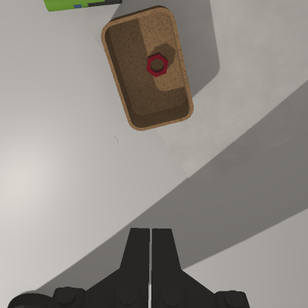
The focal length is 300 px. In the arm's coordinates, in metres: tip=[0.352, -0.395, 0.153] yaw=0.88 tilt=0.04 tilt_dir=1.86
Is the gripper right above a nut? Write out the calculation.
Nut: at (160, 71)
Where the gripper would land: (148, 73)
Gap right in the image ≈ 0.011 m
Gap up in the image ≈ 0.004 m
Image right, in the arm's axes = (cos(yaw), sin(yaw)) = (cos(0.88), sin(0.88)) = (0.637, 0.771)
Image up, in the arm's axes = (-sin(yaw), cos(yaw)) = (-0.771, 0.637)
Move = gap right * image right + gap up * image up = 0.011 * (0.637, 0.771) + 0.004 * (-0.771, 0.637) = (0.004, 0.011) m
Target = tip + move = (0.352, -0.395) + (0.004, 0.011) = (0.356, -0.384) m
Distance to move = sqrt(0.004^2 + 0.011^2) = 0.012 m
Lined up (within 0.02 m)? 0.012 < 0.02, so yes
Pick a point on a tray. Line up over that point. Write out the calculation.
Tray: at (132, 76)
Where the gripper would land: (148, 73)
Gap right in the image ≈ -0.015 m
Gap up in the image ≈ -0.004 m
Image right, in the arm's axes = (cos(yaw), sin(yaw)) = (cos(0.88), sin(0.88)) = (0.637, 0.771)
Image up, in the arm's axes = (-sin(yaw), cos(yaw)) = (-0.771, 0.637)
Move = gap right * image right + gap up * image up = -0.015 * (0.637, 0.771) + (-0.004) * (-0.771, 0.637) = (-0.006, -0.014) m
Target = tip + move = (0.352, -0.395) + (-0.006, -0.014) = (0.346, -0.409) m
Distance to move = sqrt((-0.006)^2 + (-0.014)^2) = 0.015 m
Lined up to begin with (within 0.02 m)? 0.015 < 0.02, so yes
